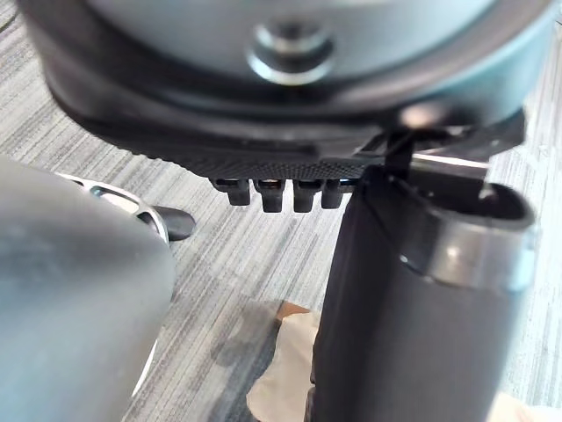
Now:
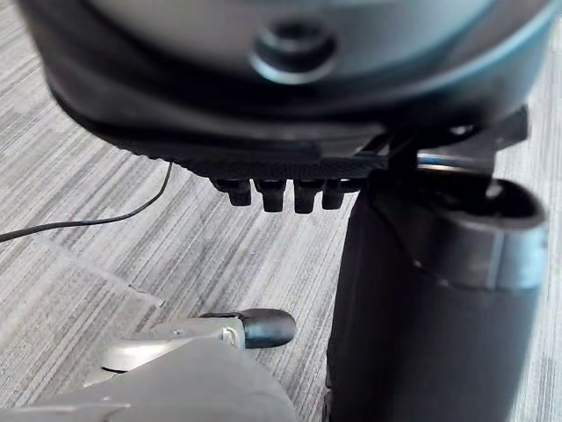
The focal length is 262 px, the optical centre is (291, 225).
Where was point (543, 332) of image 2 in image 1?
hidden
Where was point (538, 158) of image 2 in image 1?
hidden
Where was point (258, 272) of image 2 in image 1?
[164, 168]
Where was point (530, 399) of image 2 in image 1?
hidden
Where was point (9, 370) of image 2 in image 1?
out of view
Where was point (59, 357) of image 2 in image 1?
out of view
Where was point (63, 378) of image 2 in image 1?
out of view
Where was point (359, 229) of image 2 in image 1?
on the gripper
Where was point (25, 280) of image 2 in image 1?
out of view
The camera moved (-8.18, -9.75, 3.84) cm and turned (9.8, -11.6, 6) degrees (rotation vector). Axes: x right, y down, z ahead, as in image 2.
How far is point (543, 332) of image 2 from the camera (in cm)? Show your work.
Match in image 1: hidden, so can't triangulate
Depth ≈ 57.3 cm
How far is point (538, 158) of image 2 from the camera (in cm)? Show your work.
Match in image 1: hidden, so can't triangulate
Depth ≈ 73.4 cm
